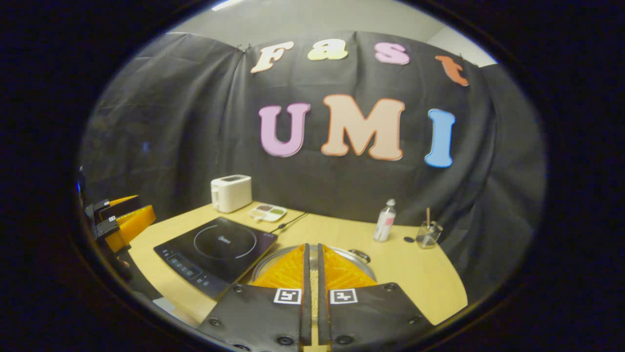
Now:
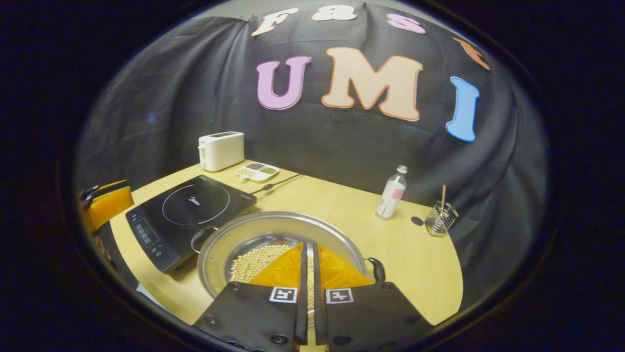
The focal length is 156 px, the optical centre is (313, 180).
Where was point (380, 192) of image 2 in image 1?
[375, 222]
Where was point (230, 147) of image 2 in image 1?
[240, 191]
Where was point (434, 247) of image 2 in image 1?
[426, 257]
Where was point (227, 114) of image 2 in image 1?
[233, 157]
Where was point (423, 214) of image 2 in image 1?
[413, 233]
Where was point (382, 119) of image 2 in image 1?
[371, 161]
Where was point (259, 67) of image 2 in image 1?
[261, 111]
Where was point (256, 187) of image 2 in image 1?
[271, 226]
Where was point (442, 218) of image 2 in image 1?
[429, 233]
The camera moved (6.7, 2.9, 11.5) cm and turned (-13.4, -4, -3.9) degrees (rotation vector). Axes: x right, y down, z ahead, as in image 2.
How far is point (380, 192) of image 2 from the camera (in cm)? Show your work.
Same point in image 1: (375, 222)
Lens distortion: too large to triangulate
Estimated depth ≈ 63.6 cm
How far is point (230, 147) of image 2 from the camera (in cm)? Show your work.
Same point in image 1: (240, 191)
Lens distortion: too large to triangulate
Estimated depth ≈ 64.2 cm
